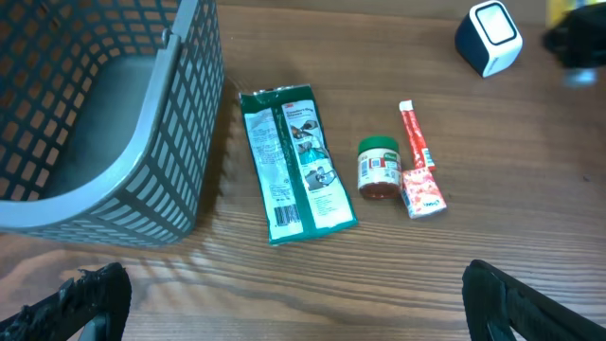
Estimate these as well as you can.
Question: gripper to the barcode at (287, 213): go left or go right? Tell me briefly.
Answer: Left, I think.

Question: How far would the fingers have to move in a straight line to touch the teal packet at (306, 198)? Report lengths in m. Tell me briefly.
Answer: roughly 0.391 m

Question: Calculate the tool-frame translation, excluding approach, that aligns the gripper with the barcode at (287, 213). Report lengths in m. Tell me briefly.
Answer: Move 0.026 m to the left and 0.195 m down.

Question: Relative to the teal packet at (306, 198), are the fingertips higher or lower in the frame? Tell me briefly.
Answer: In the frame, the fingertips appear lower than the teal packet at (306, 198).

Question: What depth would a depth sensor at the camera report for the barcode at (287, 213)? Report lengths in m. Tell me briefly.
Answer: About 0.474 m.

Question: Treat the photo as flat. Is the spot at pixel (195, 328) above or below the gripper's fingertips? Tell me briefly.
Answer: In the photo, the spot at pixel (195, 328) is below the gripper's fingertips.

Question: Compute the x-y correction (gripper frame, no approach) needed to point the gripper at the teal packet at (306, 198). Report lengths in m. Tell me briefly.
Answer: Move 0.004 m to the right and 0.181 m down.

